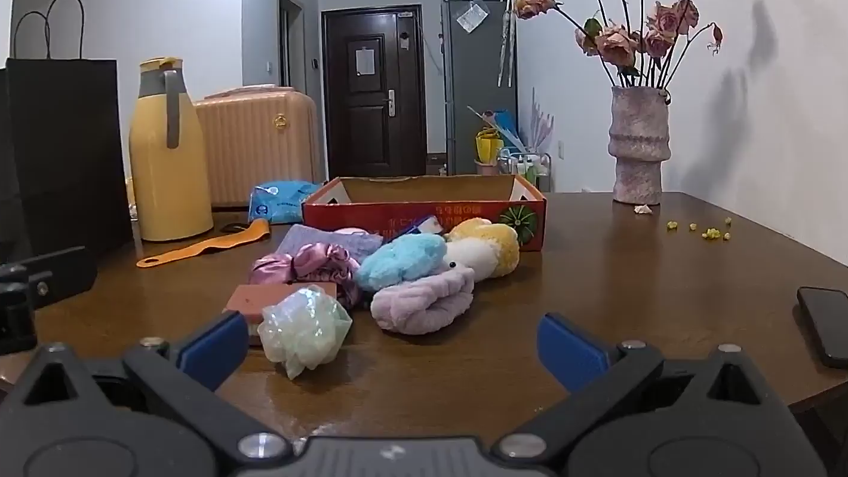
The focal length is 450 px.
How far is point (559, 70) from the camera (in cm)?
204.7
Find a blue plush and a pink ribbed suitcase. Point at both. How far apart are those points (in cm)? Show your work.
Blue plush: at (408, 258), depth ≈ 41.1 cm
Pink ribbed suitcase: at (258, 131), depth ≈ 85.4 cm
Offset in the image plane ≈ 35.0 cm
Depth offset = 85.4 - 41.1 = 44.3 cm
Total distance = √(offset in the image plane² + depth offset²) = √(35.0² + 44.3²) = 56.5 cm
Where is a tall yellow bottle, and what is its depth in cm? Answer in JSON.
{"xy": [165, 142], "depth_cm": 65.2}
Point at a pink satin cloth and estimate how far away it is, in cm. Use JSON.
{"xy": [315, 260], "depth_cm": 42.4}
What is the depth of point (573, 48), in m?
1.79
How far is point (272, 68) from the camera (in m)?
3.51
